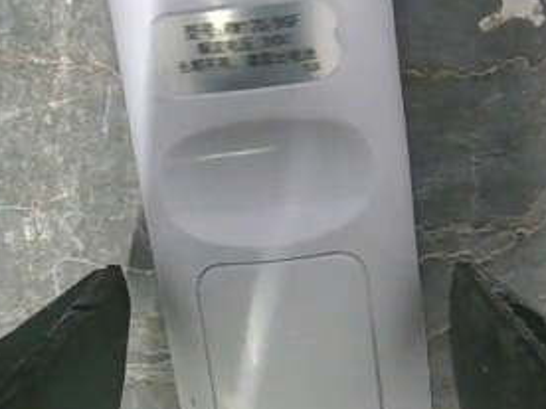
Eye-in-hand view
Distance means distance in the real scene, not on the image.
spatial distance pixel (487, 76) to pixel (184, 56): 5 cm
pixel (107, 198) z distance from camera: 16 cm
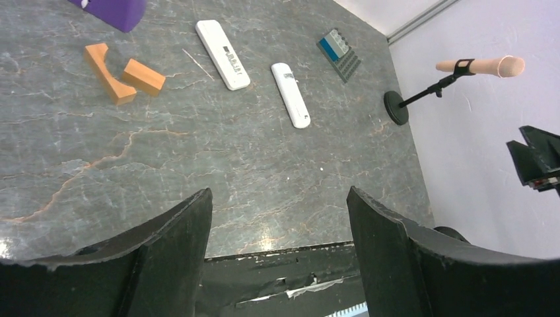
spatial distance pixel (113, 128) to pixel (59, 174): 8 cm
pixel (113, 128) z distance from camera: 37 cm
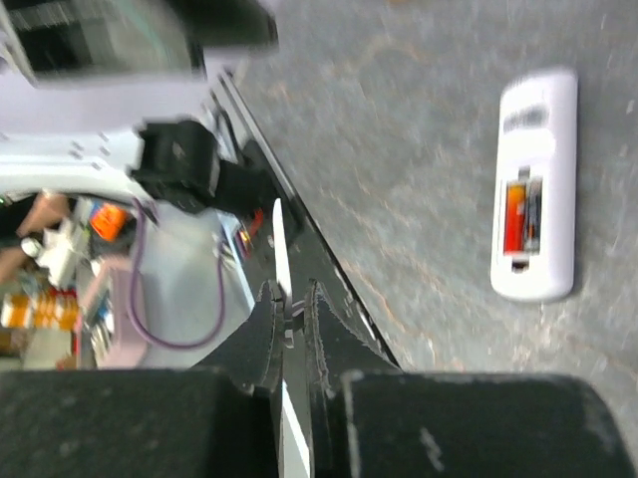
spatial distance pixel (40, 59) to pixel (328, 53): 38 cm
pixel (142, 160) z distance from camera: 42 cm
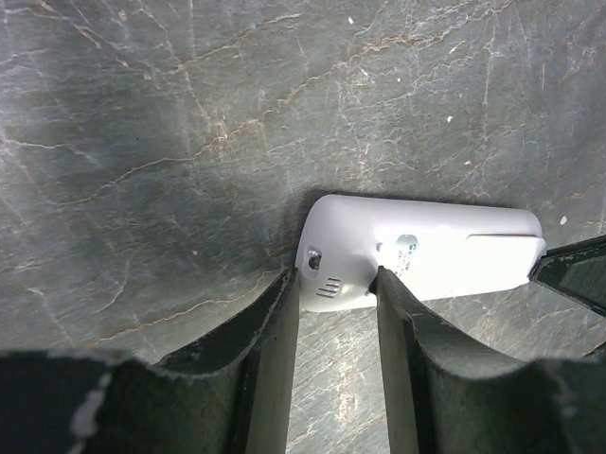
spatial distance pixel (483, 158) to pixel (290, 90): 11 cm
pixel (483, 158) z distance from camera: 19 cm
